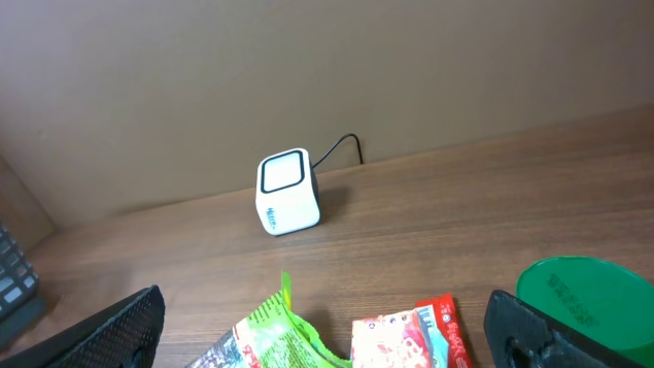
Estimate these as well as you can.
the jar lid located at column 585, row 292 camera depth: 18.0 cm
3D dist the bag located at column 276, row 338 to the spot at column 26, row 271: 51.3 cm
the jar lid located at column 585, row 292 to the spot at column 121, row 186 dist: 89.8 cm
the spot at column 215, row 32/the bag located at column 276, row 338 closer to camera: the bag located at column 276, row 338
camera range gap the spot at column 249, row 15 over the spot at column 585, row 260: 35.1 cm
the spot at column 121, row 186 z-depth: 80.6 cm
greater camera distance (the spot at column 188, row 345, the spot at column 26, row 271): the spot at column 26, row 271
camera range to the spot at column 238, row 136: 67.1 cm
